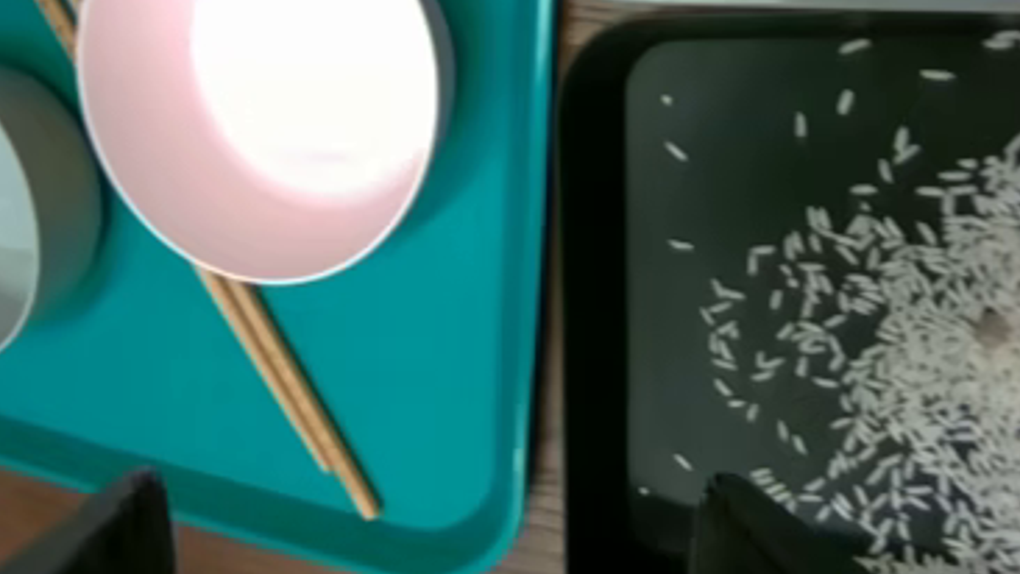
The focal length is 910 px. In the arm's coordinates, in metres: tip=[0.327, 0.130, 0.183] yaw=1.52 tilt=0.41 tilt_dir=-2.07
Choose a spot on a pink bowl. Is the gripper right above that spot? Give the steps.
Pink bowl: pixel (263, 34)
Going straight down, the gripper lands at: (668, 159)
Offset right in the picture ≈ -0.131 m
Offset up in the picture ≈ 0.032 m
Picture right, in the arm's axes = (cos(yaw), sin(yaw)) = (cos(1.52), sin(1.52)) = (0.051, 0.999)
Picture up, in the arm's axes = (-sin(yaw), cos(yaw)) = (-0.999, 0.051)
Move = offset right * picture right + offset up * picture up = -0.131 * (0.051, 0.999) + 0.032 * (-0.999, 0.051) = (-0.039, -0.129) m
New position = tip + move = (0.327, 0.130) + (-0.039, -0.129) = (0.288, 0.001) m
Distance to move = sqrt((-0.039)^2 + (-0.129)^2) = 0.135 m
Lined up (within 0.02 m)? 0.135 >= 0.02, so no
